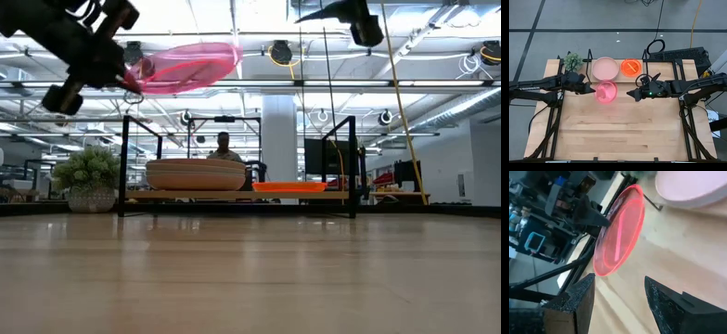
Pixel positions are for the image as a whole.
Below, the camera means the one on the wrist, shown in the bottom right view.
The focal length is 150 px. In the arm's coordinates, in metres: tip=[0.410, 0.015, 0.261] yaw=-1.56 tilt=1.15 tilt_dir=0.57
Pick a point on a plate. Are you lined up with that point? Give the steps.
Plate: pixel (619, 230)
Spot straight below the gripper: (725, 312)
Error right in the image ≈ -0.077 m
Error up in the image ≈ 0.142 m
Image right, in the arm's axes = (cos(yaw), sin(yaw)) = (cos(-1.56), sin(-1.56)) = (0.011, -1.000)
Image up, in the arm's axes = (-sin(yaw), cos(yaw)) = (1.000, 0.011)
Move = error right · image right + error up · image up = -0.077 · (0.011, -1.000) + 0.142 · (1.000, 0.011) = (0.141, 0.079) m
Target = tip + move = (0.410, 0.015) + (0.141, 0.079) = (0.551, 0.094) m
Length of the move = √(0.141² + 0.079²) = 0.162 m
Lined up (within 0.02 m)? 0.162 ≥ 0.02, so no
